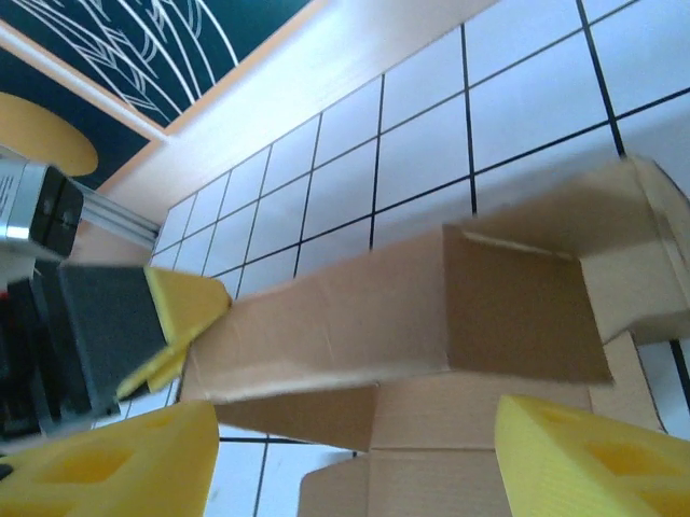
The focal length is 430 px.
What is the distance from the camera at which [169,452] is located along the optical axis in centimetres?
7.2

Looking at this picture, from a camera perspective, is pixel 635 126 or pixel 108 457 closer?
pixel 108 457

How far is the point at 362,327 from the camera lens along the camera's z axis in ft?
0.470

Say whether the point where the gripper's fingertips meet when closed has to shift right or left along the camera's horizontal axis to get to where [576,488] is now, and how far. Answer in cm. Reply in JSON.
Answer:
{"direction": "right", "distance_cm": 3.2}

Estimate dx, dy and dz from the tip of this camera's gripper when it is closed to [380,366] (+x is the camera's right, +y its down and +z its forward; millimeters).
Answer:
(9, -2, 38)

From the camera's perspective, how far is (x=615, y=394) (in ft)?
0.693

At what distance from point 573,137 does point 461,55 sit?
17.1 cm

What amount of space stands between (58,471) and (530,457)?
0.258 ft

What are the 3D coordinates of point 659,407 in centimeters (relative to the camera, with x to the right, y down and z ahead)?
(15.0, 6.9, 20.1)

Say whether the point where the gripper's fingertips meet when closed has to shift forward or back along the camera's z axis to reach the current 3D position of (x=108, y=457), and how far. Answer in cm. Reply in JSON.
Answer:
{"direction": "back", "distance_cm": 2.2}

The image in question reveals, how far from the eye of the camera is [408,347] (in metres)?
0.128

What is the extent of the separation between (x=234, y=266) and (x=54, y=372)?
370mm

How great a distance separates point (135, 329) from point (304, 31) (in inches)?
15.69

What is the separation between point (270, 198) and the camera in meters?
0.548

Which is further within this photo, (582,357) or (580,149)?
(580,149)

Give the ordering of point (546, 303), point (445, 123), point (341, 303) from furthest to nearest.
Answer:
1. point (445, 123)
2. point (341, 303)
3. point (546, 303)

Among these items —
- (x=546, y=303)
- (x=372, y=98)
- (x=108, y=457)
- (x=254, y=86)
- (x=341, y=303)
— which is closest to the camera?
(x=108, y=457)

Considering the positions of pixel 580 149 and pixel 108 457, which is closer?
pixel 108 457

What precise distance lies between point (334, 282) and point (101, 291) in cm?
9.8

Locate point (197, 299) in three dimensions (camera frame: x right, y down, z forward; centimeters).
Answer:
(-6.7, 1.7, 19.3)

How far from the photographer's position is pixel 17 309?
17.5cm

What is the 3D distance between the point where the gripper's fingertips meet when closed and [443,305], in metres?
0.047

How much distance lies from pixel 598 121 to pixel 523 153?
51 millimetres

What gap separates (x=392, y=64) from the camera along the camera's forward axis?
18.97 inches

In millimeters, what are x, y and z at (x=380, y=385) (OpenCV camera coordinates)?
(26, 89, 312)

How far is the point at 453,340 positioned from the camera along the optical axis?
12.0 centimetres

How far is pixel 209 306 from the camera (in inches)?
7.75
